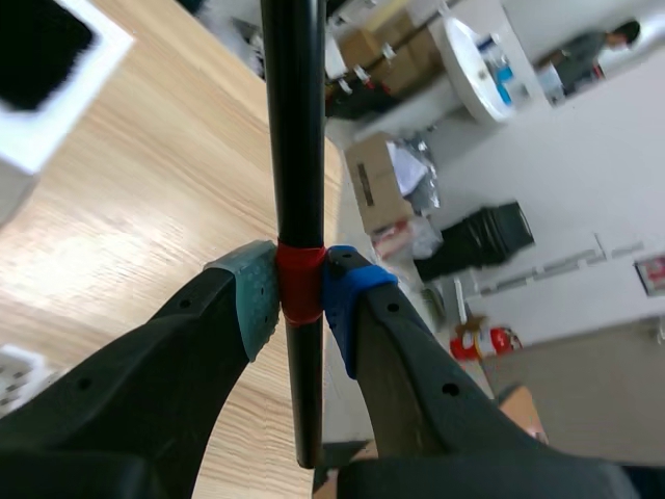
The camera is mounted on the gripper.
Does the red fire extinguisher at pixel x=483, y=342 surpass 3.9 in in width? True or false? true
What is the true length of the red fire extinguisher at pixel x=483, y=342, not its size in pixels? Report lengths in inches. ~15.3 in
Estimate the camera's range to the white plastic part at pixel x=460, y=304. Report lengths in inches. ~95.9 in
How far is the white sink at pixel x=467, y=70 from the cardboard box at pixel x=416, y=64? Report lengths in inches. ~15.8 in
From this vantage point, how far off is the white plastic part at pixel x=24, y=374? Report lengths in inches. ~10.0 in
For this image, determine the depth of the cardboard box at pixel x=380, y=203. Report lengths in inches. ~83.0 in
